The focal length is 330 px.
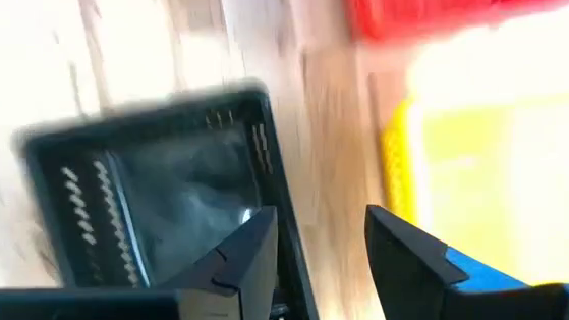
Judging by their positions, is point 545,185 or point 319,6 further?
point 545,185

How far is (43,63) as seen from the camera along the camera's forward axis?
0.201m

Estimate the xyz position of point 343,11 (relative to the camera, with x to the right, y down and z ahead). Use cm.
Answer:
(3.9, -9.6, 21.4)

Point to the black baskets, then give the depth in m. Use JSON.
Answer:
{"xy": [155, 203], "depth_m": 0.214}

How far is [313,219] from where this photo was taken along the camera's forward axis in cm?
22.6

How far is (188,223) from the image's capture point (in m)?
0.218

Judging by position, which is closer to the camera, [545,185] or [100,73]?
[100,73]

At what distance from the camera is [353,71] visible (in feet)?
0.717

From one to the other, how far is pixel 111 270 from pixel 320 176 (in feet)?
0.487

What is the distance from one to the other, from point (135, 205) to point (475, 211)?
0.237m

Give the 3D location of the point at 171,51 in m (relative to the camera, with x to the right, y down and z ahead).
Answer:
(-0.070, -0.067, 0.207)

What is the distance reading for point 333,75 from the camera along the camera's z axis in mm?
218

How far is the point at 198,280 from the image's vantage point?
0.195ft

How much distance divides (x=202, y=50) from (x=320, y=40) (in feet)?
0.248

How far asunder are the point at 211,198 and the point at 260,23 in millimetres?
116

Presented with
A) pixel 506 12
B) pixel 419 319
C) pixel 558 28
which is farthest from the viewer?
pixel 558 28

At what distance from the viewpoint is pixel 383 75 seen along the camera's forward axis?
0.221m

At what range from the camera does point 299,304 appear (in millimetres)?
217
